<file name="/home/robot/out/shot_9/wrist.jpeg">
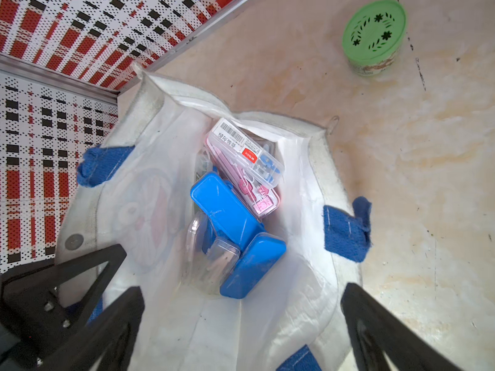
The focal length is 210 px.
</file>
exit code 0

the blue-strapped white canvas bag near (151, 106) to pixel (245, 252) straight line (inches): 8.1
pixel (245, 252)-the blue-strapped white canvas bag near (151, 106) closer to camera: blue-strapped white canvas bag near (151, 106)
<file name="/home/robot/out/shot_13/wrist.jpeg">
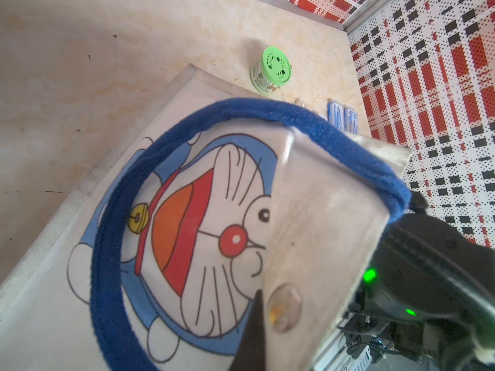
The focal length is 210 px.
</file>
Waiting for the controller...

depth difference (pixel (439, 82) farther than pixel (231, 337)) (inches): 16.7
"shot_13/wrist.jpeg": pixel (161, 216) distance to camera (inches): 5.9
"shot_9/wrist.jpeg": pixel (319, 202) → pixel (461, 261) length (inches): 8.2
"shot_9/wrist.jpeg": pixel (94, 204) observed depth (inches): 7.2
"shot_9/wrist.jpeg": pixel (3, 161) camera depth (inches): 19.5
